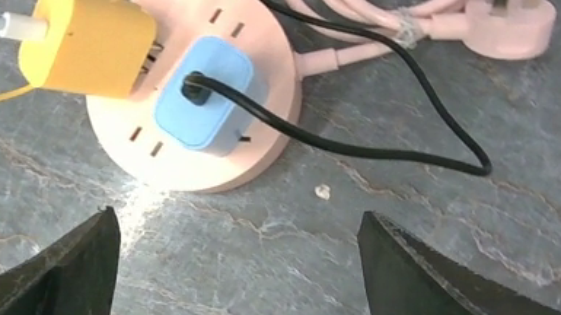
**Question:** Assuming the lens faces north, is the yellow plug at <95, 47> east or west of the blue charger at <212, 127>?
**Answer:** west

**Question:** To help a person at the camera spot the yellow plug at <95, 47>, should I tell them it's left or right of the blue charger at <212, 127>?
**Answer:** left

